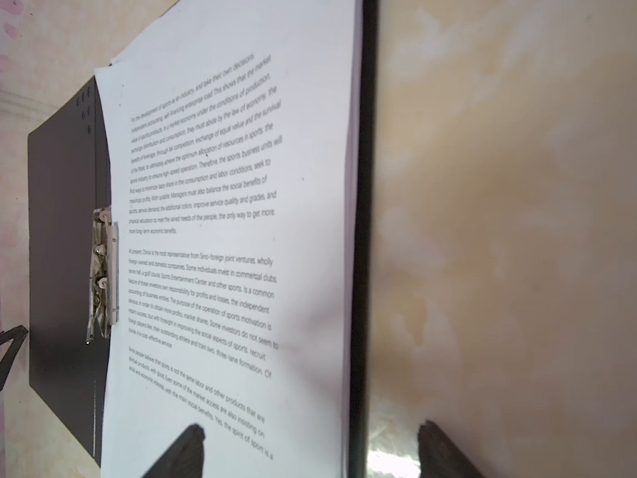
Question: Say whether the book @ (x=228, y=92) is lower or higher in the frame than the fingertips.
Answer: higher

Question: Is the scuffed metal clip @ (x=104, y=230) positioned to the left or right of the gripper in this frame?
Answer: left

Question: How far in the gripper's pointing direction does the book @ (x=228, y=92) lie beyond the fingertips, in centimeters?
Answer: 10.8 cm

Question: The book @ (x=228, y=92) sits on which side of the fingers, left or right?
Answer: left

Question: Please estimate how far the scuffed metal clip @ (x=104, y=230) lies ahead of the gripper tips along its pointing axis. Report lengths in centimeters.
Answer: 16.8 cm

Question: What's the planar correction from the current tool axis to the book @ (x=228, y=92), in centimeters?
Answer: left by 3.7 cm and up by 9.1 cm

